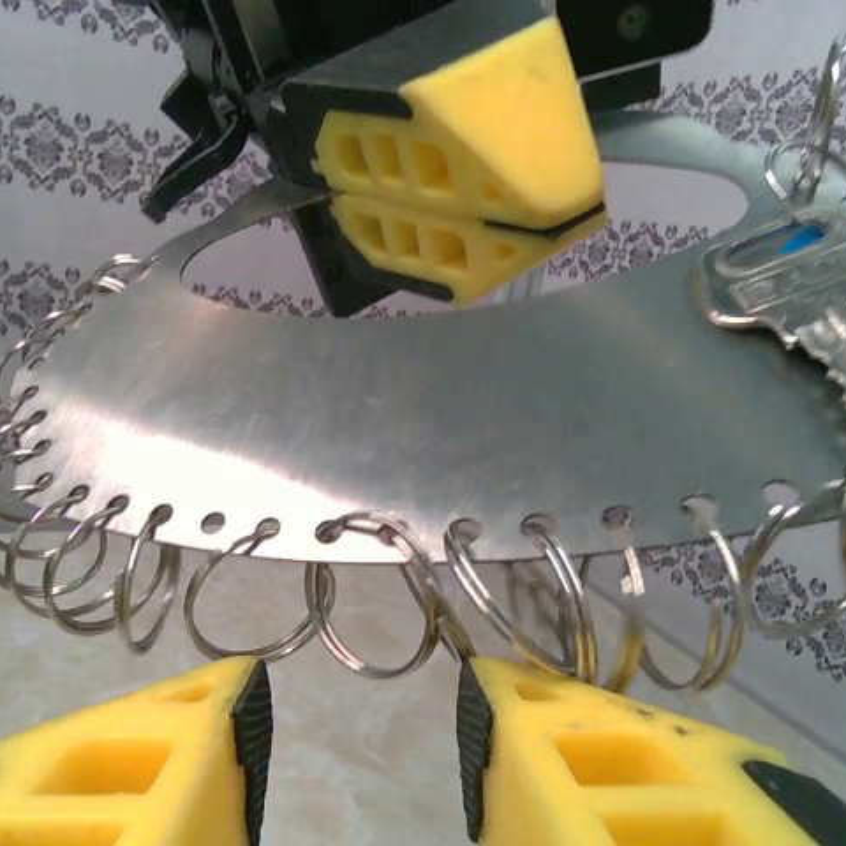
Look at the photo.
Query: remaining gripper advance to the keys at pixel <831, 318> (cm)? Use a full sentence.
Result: In the pointing direction, the distance still to close between the jaws and the keys at pixel <831, 318> is 2.2 centimetres.
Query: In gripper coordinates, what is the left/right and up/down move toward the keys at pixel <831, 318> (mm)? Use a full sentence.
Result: The in-plane displacement from the gripper axis to the keys at pixel <831, 318> amounts to 63 millimetres to the right and 46 millimetres up.
